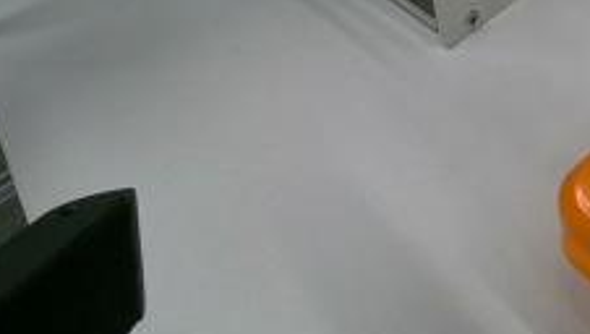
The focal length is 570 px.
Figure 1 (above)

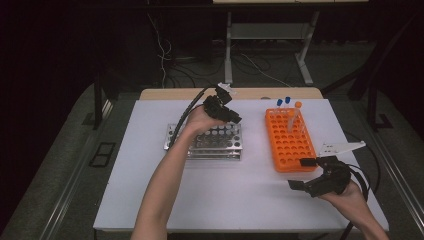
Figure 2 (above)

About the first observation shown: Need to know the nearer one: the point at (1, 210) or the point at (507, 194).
The point at (507, 194).
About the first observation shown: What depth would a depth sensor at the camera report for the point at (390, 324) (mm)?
199 millimetres.
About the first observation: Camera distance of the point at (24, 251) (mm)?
76 millimetres.
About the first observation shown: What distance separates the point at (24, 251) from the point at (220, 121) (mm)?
215 millimetres.
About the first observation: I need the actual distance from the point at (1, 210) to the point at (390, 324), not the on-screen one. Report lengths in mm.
1299 millimetres.
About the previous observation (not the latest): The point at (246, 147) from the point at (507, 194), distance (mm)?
122 millimetres.
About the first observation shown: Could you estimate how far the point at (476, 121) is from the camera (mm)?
235 millimetres.
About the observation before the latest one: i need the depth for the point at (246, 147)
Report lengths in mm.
272 millimetres.
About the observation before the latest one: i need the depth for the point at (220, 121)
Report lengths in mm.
288 millimetres.
